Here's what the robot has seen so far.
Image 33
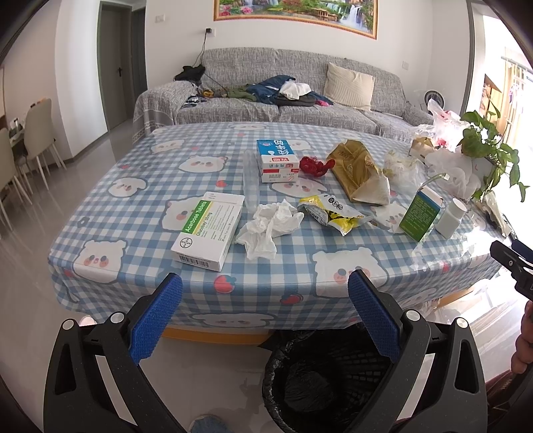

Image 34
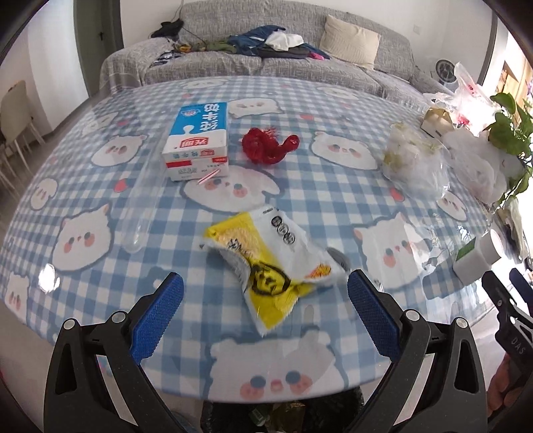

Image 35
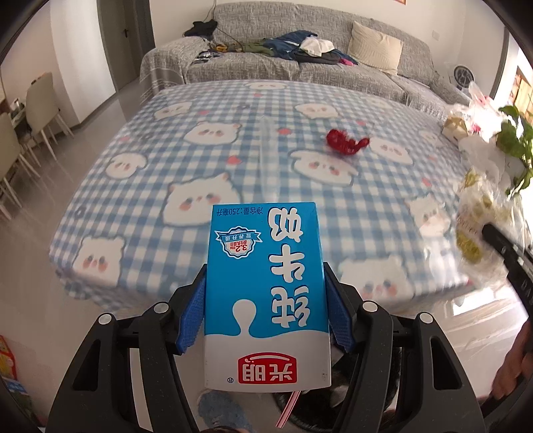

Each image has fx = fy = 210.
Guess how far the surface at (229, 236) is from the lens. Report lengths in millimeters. 113
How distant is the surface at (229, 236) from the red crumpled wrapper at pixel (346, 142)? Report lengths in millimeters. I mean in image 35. 265
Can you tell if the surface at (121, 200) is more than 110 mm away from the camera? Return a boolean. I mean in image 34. True
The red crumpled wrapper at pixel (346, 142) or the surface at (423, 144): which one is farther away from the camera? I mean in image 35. surface at (423, 144)
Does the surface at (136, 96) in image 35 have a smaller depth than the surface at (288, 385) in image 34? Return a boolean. False
